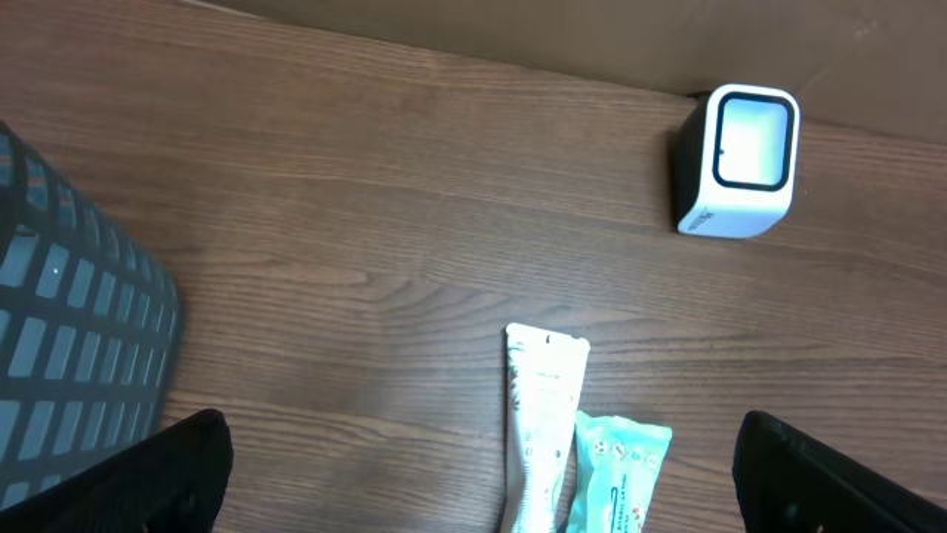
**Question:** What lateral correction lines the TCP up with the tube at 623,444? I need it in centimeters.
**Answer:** 12.0 cm to the right.

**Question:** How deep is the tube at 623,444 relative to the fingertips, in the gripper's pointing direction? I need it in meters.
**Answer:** 0.215 m.

